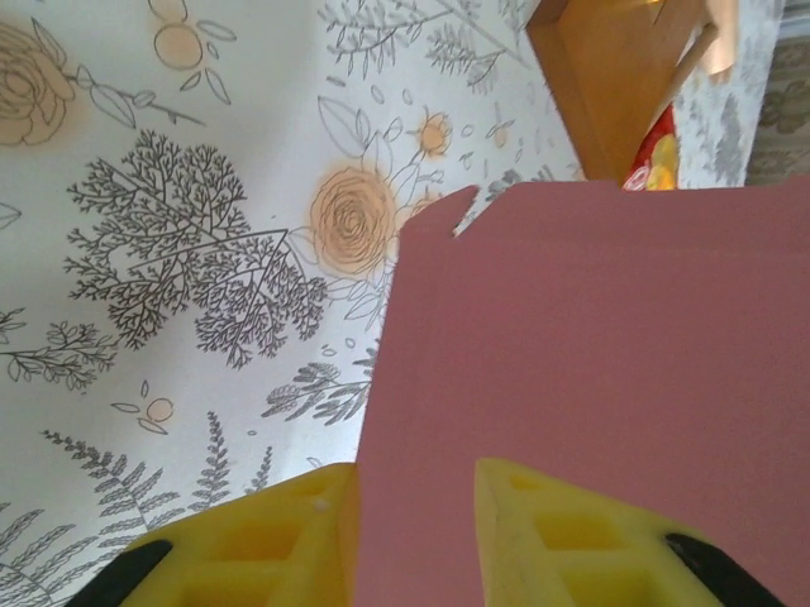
Suppose the planner mirrors the frame horizontally. Which side, right or left, holds the brown board at pixel (x=620, y=76)?
A. right B. left
B. left
If the camera panned left, would the brown board at pixel (x=620, y=76)'s distance from the centre of the view grow?
A. yes B. no
A. yes
